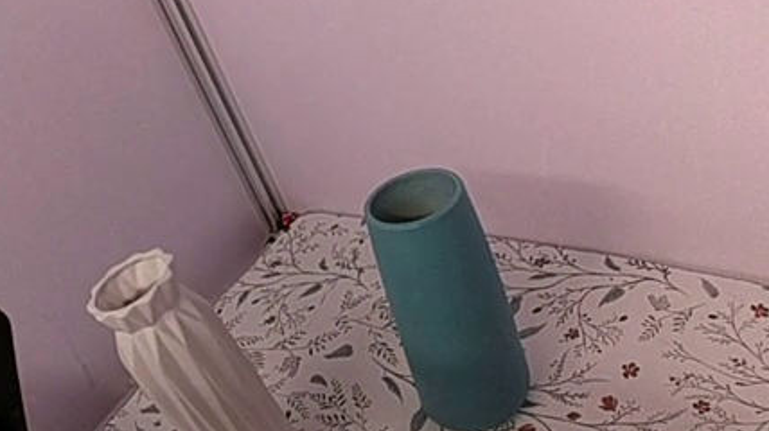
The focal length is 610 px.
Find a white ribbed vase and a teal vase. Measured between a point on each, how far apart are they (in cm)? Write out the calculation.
White ribbed vase: pixel (176, 347), depth ≈ 40.8 cm
Teal vase: pixel (432, 248), depth ≈ 39.4 cm
Offset in the image plane ≈ 18.3 cm
Depth offset = 40.8 − 39.4 = 1.4 cm
Total distance = √(offset in the image plane² + depth offset²) = √(18.3² + 1.4²) = 18.4 cm
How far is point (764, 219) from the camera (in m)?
0.461
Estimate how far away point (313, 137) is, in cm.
75.3
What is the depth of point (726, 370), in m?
0.450
